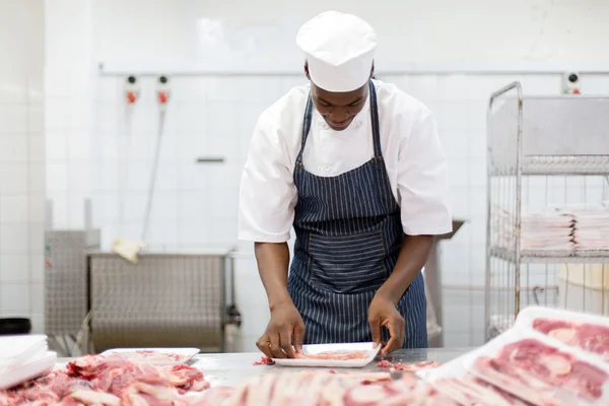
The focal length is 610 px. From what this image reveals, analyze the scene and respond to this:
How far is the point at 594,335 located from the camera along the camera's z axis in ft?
4.33

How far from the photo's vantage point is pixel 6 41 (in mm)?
4113

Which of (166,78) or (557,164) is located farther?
(166,78)

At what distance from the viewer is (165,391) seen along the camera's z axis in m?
1.38

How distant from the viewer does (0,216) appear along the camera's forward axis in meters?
4.14

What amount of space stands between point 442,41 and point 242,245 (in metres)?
1.95

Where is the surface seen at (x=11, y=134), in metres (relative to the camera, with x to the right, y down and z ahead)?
(-1.96, -0.46, 4.11)

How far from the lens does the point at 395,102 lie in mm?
1979

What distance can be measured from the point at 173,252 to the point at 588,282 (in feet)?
7.29

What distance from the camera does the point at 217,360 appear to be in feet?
5.65

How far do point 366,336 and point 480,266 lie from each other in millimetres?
2375

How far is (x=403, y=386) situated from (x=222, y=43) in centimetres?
333

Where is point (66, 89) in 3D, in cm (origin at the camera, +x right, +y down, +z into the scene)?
(-149, -71, 385)

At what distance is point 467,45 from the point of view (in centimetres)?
420

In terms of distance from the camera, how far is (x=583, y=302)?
2.95 meters

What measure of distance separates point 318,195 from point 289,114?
0.94ft

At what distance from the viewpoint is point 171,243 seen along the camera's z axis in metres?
4.09

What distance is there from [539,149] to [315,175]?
1.24m

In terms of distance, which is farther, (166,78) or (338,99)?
(166,78)

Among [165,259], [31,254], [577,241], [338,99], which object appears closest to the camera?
[338,99]

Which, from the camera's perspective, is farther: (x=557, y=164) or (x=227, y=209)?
(x=227, y=209)

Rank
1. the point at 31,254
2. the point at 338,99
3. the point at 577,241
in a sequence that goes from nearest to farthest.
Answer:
the point at 338,99 → the point at 577,241 → the point at 31,254

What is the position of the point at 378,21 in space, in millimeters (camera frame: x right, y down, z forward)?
(505, -1243, 4211)
